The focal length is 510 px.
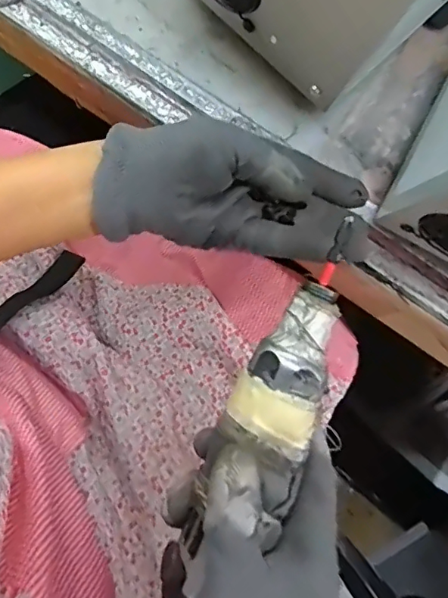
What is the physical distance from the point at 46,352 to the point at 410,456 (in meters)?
0.461

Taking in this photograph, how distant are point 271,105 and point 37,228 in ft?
0.632

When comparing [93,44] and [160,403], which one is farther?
[160,403]

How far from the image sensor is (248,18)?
0.318m

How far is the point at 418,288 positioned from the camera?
0.365 m

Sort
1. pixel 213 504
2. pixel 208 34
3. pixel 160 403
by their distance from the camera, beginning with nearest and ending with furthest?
pixel 213 504 < pixel 208 34 < pixel 160 403

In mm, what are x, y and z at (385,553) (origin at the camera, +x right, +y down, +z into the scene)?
(211, 328, 819)

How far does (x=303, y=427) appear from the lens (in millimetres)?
268

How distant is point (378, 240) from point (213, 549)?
0.219 metres

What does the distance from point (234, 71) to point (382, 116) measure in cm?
11.3

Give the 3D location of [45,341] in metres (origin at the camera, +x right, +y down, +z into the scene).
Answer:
(-0.143, 0.031, 0.409)

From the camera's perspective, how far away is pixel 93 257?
1.678 ft

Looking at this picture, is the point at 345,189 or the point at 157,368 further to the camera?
the point at 157,368

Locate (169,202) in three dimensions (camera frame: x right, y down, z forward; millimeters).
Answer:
(-30, -54, 275)

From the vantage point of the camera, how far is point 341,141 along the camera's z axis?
366mm

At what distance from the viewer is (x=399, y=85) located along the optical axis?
14.57 inches

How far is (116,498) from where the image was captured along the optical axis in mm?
415

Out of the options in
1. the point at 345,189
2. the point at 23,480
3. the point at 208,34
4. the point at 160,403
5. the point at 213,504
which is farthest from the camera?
the point at 160,403

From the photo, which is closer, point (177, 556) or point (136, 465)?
point (177, 556)

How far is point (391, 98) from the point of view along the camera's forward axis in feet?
1.212

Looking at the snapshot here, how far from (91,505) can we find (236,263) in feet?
0.701

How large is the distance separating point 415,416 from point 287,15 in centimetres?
53.5

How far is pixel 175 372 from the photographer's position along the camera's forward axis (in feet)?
1.463
